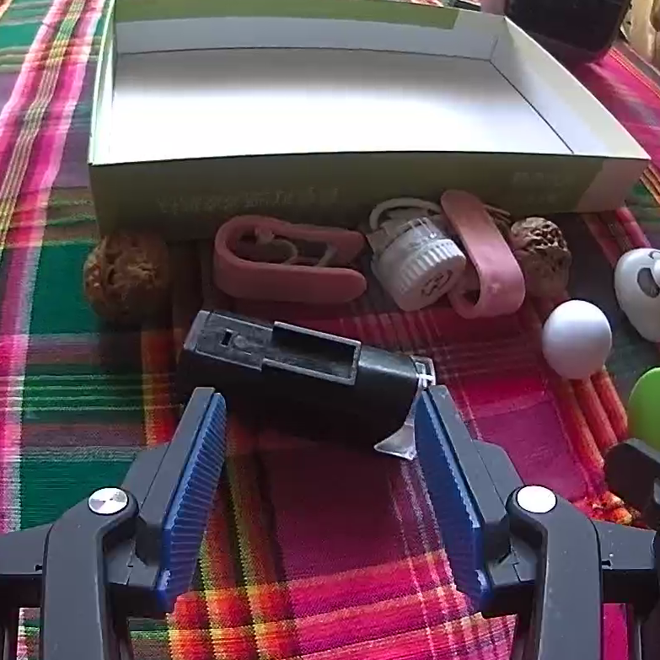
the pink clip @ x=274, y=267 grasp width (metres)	0.025
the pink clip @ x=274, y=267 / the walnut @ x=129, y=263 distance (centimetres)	4.2
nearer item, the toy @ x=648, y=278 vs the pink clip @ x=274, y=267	pink clip
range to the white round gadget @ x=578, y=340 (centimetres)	15.2
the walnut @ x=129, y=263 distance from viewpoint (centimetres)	13.8
